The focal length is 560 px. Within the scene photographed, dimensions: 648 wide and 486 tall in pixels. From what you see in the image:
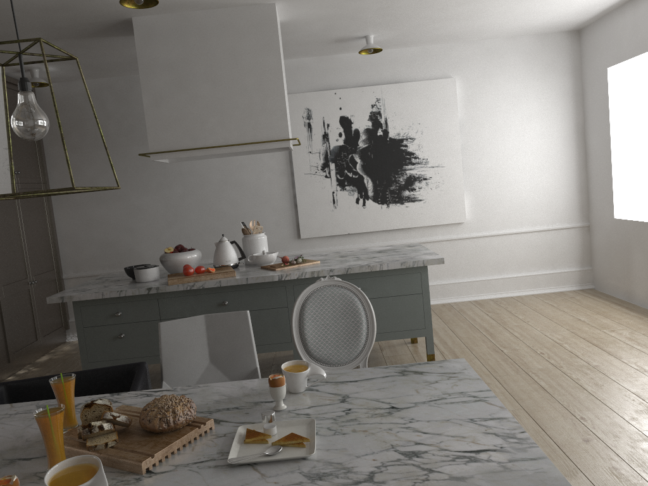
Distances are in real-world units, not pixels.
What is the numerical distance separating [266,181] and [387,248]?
1647 millimetres

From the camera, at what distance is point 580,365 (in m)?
3.35

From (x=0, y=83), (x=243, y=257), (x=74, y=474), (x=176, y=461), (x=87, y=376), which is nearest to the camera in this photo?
(x=74, y=474)

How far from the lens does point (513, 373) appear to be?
10.9ft

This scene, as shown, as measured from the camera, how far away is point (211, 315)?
2.31 meters

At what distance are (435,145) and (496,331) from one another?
1.82 metres

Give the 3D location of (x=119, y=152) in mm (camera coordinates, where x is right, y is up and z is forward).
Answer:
(-1880, 828, 5153)

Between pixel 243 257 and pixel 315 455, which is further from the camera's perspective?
pixel 243 257

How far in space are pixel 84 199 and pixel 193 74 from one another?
7.41 feet

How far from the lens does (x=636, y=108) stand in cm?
502

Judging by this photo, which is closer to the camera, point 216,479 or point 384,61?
point 216,479

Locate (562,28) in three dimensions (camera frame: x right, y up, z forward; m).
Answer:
(2.10, 1.89, 4.96)

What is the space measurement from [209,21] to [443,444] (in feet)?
9.97

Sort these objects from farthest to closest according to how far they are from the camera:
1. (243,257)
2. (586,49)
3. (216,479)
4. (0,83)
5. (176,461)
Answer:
(586,49)
(243,257)
(0,83)
(176,461)
(216,479)

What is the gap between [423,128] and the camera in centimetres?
512

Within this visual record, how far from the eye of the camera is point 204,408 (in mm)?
1709

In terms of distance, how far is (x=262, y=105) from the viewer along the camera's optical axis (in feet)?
11.7

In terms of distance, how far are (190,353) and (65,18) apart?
93.0 inches

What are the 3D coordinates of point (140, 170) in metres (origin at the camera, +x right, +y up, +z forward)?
(-1.69, 0.67, 5.17)

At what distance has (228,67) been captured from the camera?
11.6 ft

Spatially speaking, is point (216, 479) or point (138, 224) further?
point (138, 224)

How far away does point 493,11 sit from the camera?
4.18 m

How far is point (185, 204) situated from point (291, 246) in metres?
1.06
